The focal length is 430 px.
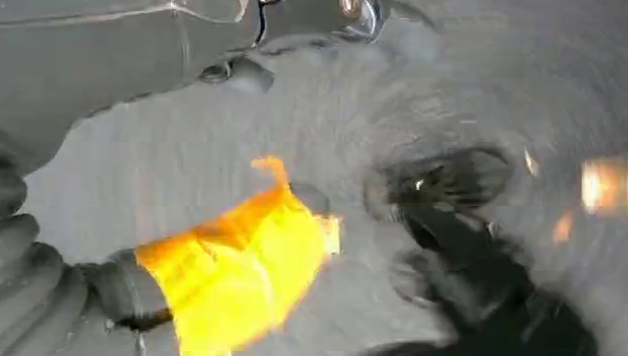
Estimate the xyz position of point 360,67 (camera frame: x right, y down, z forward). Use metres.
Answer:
(0.072, -0.171, 0.667)

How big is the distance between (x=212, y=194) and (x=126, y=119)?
21.6 cm

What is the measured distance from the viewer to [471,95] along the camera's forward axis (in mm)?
637

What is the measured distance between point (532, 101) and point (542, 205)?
174 mm

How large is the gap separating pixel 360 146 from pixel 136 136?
43.4 cm

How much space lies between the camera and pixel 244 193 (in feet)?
2.677

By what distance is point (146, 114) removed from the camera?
81.4 centimetres

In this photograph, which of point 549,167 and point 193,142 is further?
point 193,142

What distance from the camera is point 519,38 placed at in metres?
0.587

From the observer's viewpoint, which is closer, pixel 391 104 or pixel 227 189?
pixel 391 104

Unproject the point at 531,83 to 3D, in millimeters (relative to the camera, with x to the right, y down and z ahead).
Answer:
(313, -136, 605)

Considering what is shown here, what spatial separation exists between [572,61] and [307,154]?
0.425m

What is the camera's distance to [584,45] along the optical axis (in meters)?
0.566

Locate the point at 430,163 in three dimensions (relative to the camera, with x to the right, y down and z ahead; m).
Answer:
(0.191, -0.024, 0.699)

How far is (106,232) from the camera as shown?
949 millimetres

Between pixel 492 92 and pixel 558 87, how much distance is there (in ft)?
0.290

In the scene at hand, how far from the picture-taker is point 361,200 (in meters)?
0.760

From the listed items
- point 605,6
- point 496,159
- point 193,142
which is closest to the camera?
point 605,6

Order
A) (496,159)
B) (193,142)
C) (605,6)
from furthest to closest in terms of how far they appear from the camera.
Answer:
(193,142), (496,159), (605,6)

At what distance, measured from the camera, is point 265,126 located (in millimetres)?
754

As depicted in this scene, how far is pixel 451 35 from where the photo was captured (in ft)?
2.005

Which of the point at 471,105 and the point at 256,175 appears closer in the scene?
the point at 471,105

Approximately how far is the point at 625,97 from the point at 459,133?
22.7 cm
